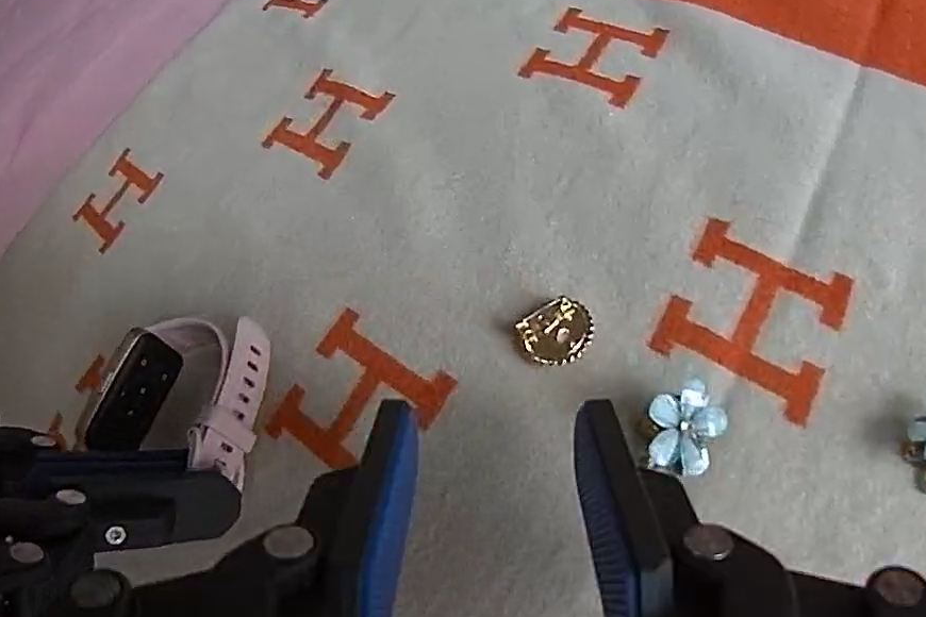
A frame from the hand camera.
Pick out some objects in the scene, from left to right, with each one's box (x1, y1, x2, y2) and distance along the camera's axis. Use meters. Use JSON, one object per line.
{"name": "pink strap smartwatch", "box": [77, 317, 270, 490], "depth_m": 0.177}
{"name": "gold round brooch", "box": [515, 296, 594, 366], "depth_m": 0.167}
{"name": "light blue flower earring", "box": [647, 379, 728, 477], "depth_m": 0.135}

